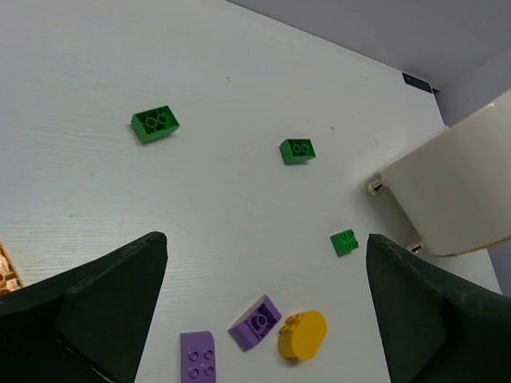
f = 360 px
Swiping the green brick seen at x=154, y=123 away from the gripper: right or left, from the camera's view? left
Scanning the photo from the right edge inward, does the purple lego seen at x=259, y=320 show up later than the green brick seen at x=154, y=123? no
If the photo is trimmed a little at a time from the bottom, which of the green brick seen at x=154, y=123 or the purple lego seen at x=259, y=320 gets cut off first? the purple lego
